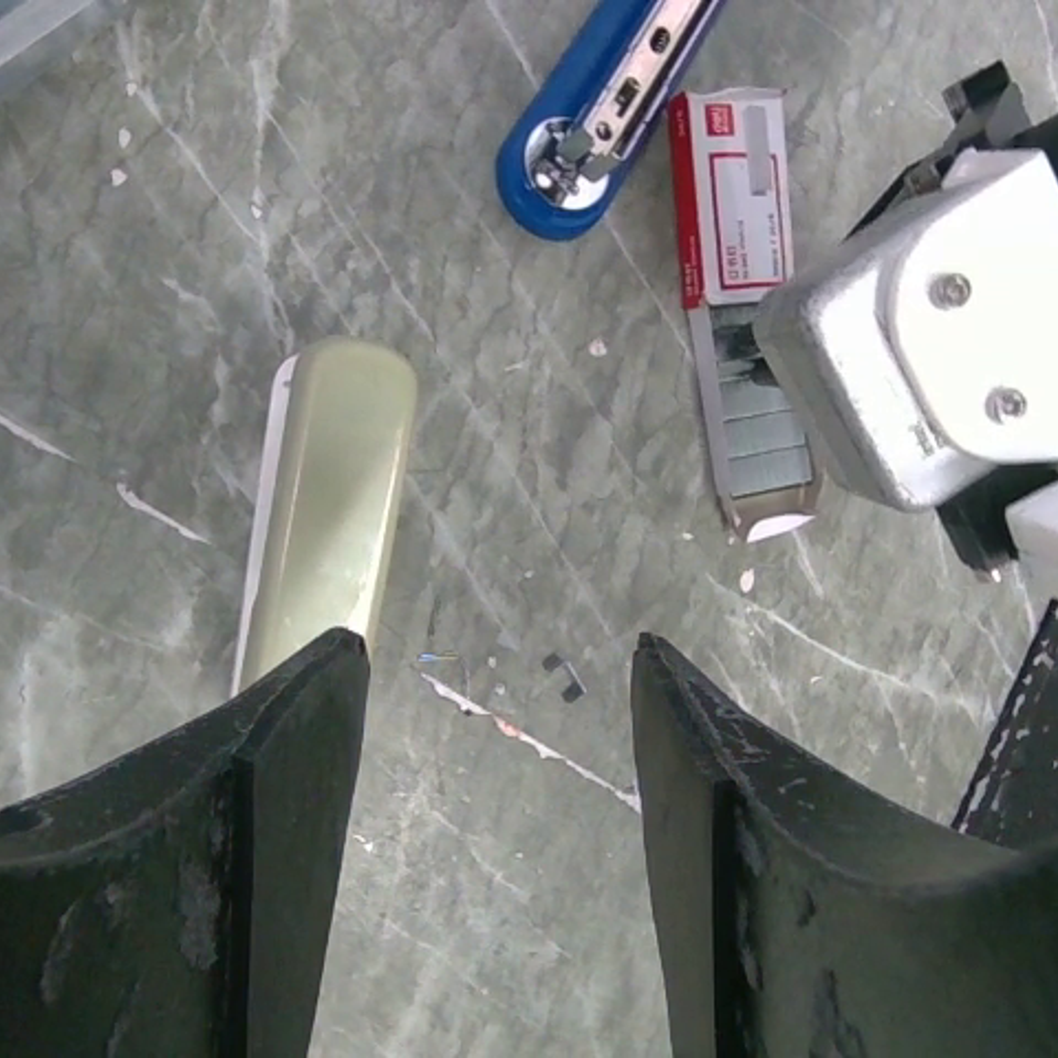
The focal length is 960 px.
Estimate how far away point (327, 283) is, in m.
0.270
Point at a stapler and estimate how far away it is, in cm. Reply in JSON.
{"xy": [596, 111], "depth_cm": 28.0}
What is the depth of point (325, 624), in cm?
22.5
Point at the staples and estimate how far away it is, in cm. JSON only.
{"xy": [763, 419], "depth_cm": 32.4}
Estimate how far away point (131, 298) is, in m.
0.249
